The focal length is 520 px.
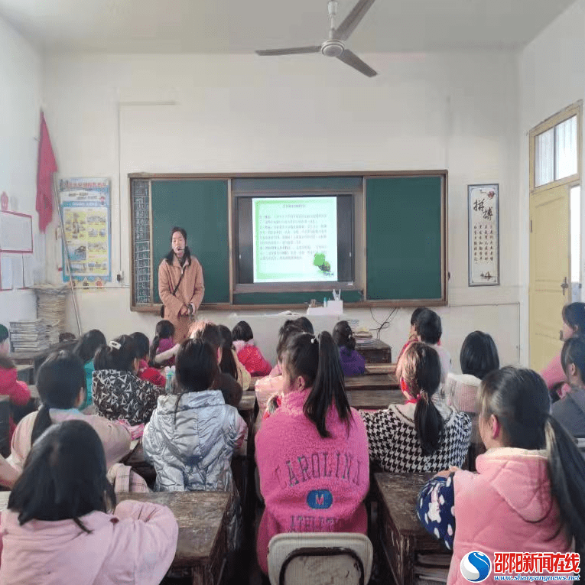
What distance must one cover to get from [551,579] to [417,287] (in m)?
4.90

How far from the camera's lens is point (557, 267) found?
16.8 ft

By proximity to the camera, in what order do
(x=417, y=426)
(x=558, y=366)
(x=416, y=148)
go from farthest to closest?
1. (x=416, y=148)
2. (x=558, y=366)
3. (x=417, y=426)

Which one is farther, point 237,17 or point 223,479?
point 237,17

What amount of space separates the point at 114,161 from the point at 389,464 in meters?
5.00

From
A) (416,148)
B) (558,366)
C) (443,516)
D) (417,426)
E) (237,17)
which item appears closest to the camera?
(443,516)

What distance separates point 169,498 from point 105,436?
1.21ft

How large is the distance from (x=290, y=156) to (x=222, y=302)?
1778 millimetres

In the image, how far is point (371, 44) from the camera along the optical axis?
18.4ft

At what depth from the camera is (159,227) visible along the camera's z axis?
570 centimetres

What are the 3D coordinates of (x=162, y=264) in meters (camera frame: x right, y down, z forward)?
(-1.34, -0.28, 5.38)

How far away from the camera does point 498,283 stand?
19.4 feet

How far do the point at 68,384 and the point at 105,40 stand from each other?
193 inches

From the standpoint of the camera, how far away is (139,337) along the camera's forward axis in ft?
10.5

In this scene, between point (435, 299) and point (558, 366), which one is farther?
point (435, 299)

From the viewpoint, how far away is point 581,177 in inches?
179

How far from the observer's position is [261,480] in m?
1.58

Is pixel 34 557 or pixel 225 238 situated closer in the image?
pixel 34 557

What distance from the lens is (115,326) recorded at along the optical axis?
227 inches

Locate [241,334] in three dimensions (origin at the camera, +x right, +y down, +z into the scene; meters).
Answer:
(-0.37, 0.30, 3.73)

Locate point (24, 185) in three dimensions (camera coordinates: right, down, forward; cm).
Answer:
(-270, -107, 525)

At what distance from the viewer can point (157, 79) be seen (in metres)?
5.73

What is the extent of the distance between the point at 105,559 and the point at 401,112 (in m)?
5.64
